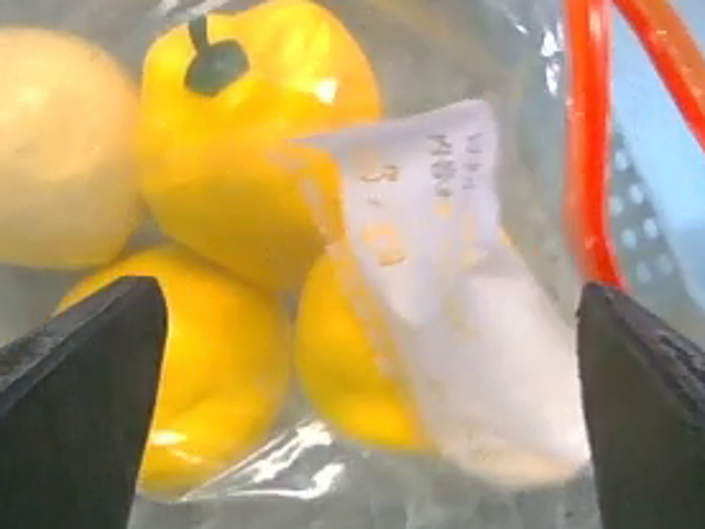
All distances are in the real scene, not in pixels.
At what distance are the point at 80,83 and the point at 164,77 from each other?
26mm

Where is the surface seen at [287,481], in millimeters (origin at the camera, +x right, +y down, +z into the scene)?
(-24, 82, 392)

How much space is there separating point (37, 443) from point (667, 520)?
0.065 meters

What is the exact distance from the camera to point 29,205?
299mm

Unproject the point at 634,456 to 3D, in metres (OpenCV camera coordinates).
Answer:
(0.033, 0.022, 0.117)

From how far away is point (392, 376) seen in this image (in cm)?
25.0

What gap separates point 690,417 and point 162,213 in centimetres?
22.2

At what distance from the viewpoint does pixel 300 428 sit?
1.304ft

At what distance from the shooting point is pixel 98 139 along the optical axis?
0.294 meters

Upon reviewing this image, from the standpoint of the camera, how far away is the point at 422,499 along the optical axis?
0.407 meters

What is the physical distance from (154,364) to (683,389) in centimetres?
7.6

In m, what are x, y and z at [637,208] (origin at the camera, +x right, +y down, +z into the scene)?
(0.117, -0.023, 0.404)

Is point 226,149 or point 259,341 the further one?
point 259,341

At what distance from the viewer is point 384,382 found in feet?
0.835

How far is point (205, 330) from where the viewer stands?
0.298 meters

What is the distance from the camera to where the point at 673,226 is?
38.9 cm

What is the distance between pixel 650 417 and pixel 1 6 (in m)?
0.357

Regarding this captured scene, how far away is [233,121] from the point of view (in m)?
0.273

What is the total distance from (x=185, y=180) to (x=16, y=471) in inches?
7.51

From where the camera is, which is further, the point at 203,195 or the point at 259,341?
the point at 259,341
